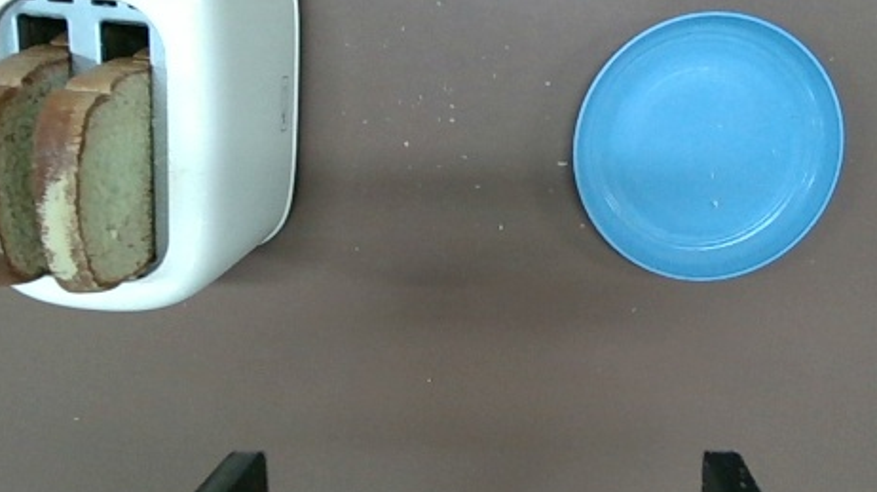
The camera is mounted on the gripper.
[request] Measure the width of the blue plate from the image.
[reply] 19.7 cm
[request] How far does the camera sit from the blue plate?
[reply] 54.7 cm
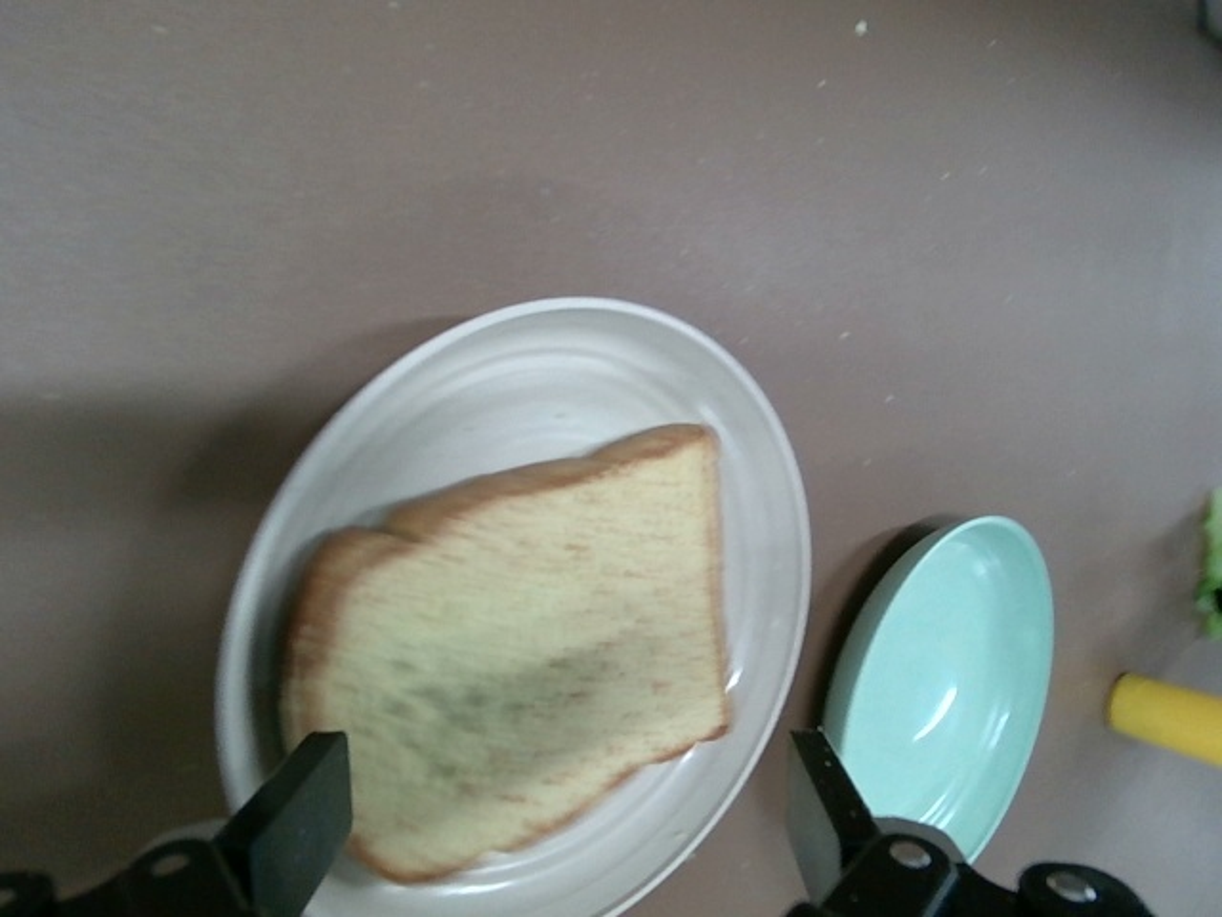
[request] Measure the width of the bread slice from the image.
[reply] 14.1 cm
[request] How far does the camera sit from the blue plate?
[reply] 40.3 cm
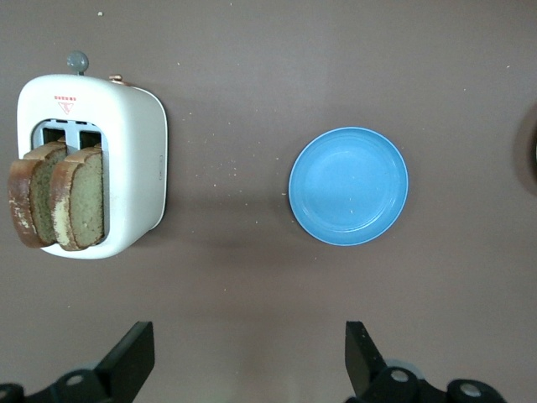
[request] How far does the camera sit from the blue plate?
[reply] 54.7 cm
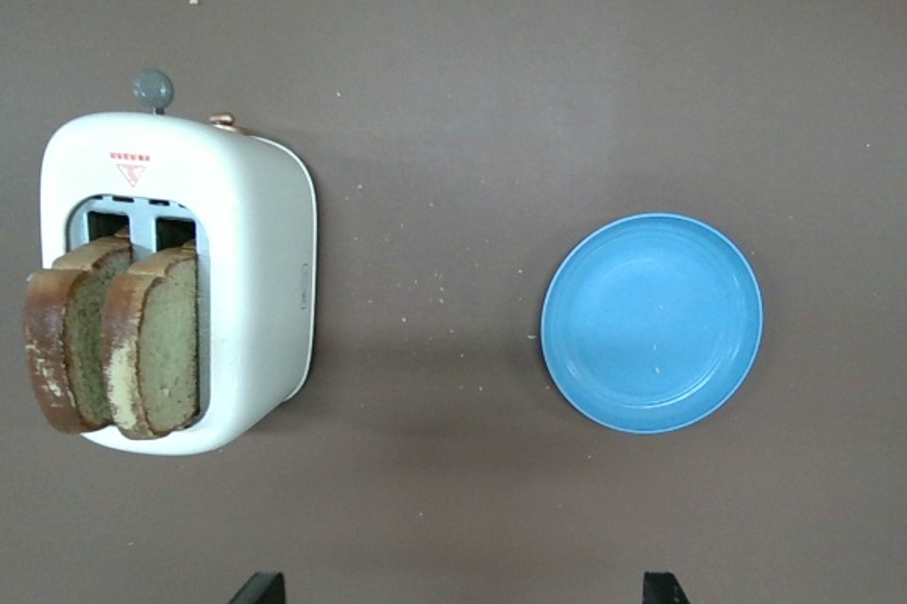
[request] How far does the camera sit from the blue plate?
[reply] 54.8 cm
